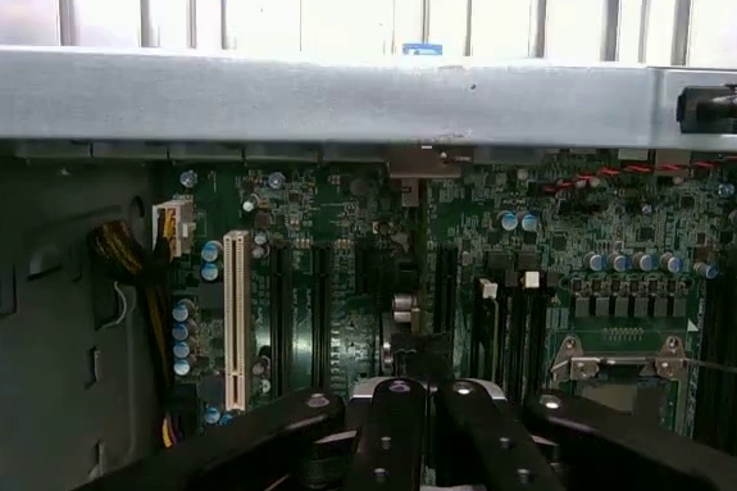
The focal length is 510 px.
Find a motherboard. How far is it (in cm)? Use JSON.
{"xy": [558, 269], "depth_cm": 25.6}
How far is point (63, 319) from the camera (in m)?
0.17
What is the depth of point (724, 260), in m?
0.26
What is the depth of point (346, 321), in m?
0.25
